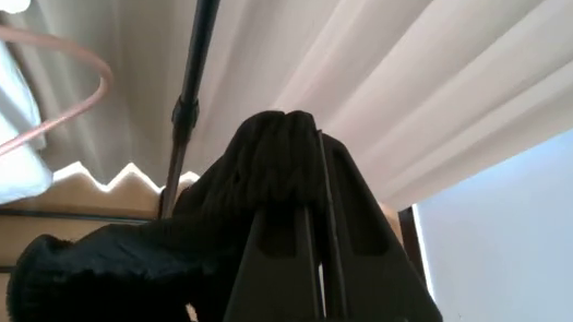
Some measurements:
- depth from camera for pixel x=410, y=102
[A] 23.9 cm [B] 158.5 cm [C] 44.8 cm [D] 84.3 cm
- [D]
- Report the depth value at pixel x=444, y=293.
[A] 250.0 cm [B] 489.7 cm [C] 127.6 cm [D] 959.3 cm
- [C]
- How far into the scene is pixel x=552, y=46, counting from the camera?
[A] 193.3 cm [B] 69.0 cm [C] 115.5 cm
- [B]
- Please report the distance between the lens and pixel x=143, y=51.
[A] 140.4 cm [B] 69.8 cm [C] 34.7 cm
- [B]
